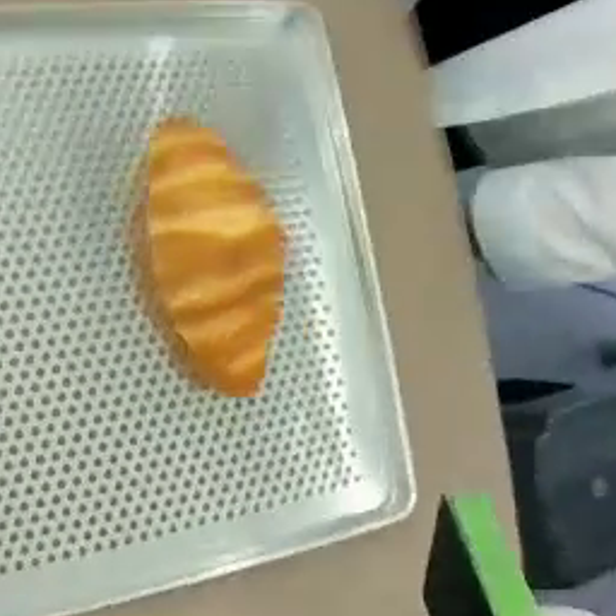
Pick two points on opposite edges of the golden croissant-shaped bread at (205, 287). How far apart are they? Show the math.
Physical size ~ 12.5 cm
Edge pixels: (198, 381), (219, 136)
Apparent size = sqrt((219 - 198)**2 + (381 - 136)**2) = 246 px
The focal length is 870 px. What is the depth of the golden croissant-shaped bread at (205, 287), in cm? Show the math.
Distance from the camera = focal length * physical size / apparent size = 870 * 12.5 / 246 = 44.2 cm
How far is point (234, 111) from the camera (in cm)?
48.9
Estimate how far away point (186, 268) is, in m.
0.422
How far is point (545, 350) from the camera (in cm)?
167.6
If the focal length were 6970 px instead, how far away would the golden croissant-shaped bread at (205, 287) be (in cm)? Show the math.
Distance from the camera = focal length * physical size / apparent size = 6970 * 12.5 / 246 = 354.2 cm
